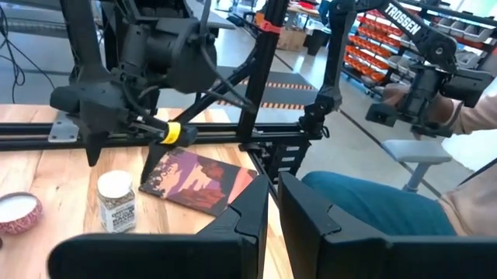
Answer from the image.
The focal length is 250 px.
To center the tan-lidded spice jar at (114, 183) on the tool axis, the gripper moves 0.21m to the left and 0.13m down.
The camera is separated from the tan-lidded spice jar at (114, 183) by 0.37m.
